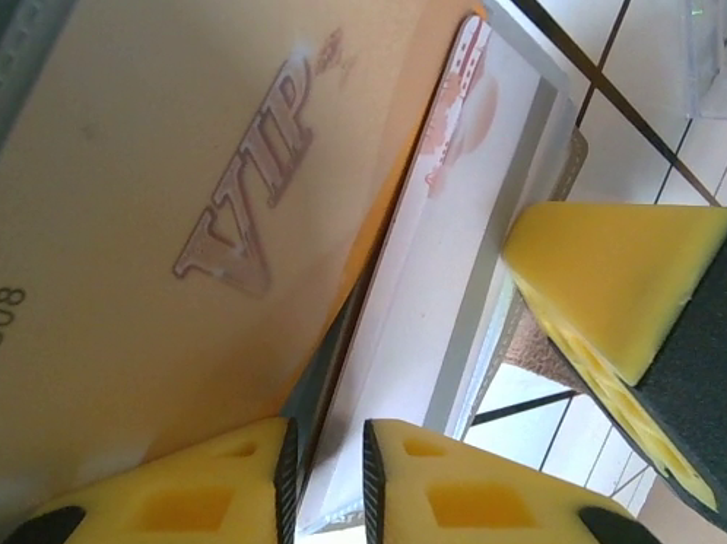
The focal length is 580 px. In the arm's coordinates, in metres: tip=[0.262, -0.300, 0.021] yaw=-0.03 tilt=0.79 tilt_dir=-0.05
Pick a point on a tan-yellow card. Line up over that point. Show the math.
Tan-yellow card: pixel (168, 234)
Spot straight below the gripper: (319, 434)
Offset right in the picture ≈ -0.020 m
Offset up in the picture ≈ 0.044 m
Picture right, in the arm's axes = (cos(yaw), sin(yaw)) = (cos(-0.03), sin(-0.03)) = (1.000, -0.030)
Picture up, in the arm's axes = (-sin(yaw), cos(yaw)) = (0.030, 1.000)
Move = offset right * picture right + offset up * picture up = -0.020 * (1.000, -0.030) + 0.044 * (0.030, 1.000) = (-0.019, 0.045) m
New position = tip + move = (0.262, -0.300) + (-0.019, 0.045) = (0.243, -0.255) m
Length of the move = sqrt((-0.019)^2 + 0.045^2) = 0.049 m
Lined up before moving (within 0.02 m)? 0.049 >= 0.02, so no
